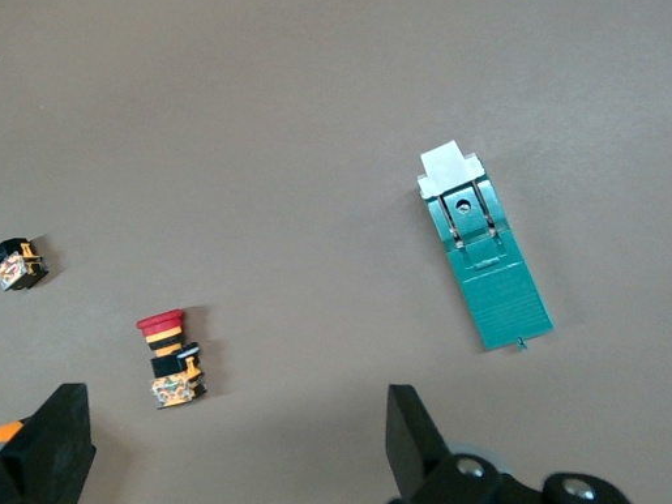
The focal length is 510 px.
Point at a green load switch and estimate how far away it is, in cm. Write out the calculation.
Pixel: (483, 253)
Edge pixels: (448, 260), (512, 234)
Apparent span = sqrt((512 - 448)**2 + (260 - 234)**2) = 69 px
Actual span ~ 4.2 cm
Distance from the camera = focal length * actual span / apparent span = 510 * 4.2 / 69 = 31.0 cm
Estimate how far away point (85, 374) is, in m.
0.47
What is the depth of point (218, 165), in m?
0.43
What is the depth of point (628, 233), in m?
0.32
